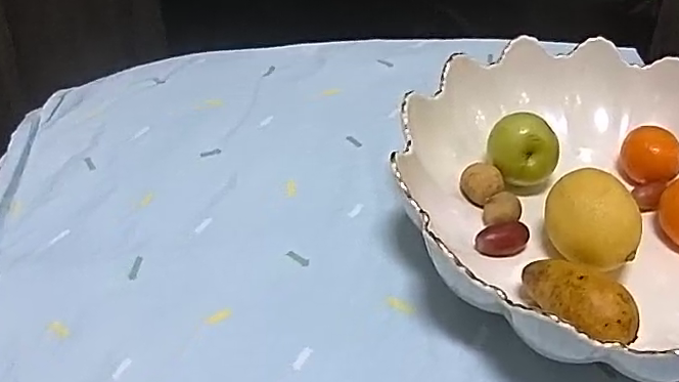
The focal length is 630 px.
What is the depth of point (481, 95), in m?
0.421
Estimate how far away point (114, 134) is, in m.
0.446
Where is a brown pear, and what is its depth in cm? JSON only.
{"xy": [580, 299], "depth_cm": 28.4}
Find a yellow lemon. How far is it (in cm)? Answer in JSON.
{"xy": [594, 219], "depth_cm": 32.9}
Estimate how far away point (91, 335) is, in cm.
31.9
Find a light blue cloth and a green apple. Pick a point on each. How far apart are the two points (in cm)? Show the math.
Light blue cloth: pixel (226, 302), depth: about 34.4 cm
Green apple: pixel (522, 146), depth: about 38.4 cm
Difference across the image: about 19.8 cm
Depth difference = 38.4 - 34.4 = 4.0 cm
Total distance = sqrt(difference across the image^2 + depth difference^2) = sqrt(19.8^2 + 4.0^2) = 20.2 cm
